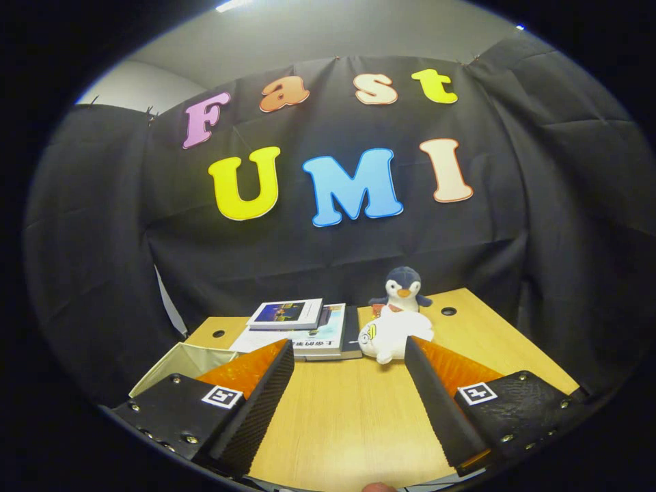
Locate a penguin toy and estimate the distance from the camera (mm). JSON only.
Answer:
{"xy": [403, 288], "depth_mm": 583}

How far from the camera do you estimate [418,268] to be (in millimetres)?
844

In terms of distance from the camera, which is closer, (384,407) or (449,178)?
(384,407)

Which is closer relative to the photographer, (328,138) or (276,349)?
(276,349)

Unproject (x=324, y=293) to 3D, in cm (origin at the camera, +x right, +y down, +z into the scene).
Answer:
(-1.5, 23.3, 94.4)

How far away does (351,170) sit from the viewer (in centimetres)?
82.1

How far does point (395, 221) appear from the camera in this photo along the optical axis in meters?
0.838

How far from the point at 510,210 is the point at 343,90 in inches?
35.88

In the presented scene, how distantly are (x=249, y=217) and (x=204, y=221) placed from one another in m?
0.236

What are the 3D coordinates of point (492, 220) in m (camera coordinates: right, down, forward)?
(0.660, -0.129, 0.728)

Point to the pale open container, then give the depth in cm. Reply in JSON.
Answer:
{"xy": [180, 362], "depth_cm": 39.9}

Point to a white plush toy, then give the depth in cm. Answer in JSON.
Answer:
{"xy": [393, 335], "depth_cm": 48.8}

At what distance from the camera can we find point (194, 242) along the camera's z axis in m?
0.947

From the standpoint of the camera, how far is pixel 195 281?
98.4 cm

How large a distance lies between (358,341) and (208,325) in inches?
28.38

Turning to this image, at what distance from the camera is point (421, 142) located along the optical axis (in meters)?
0.745

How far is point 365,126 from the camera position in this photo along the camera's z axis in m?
0.772

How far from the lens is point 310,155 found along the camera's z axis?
830mm

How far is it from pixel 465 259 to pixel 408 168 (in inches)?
18.73

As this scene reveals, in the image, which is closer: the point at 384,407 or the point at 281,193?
the point at 384,407
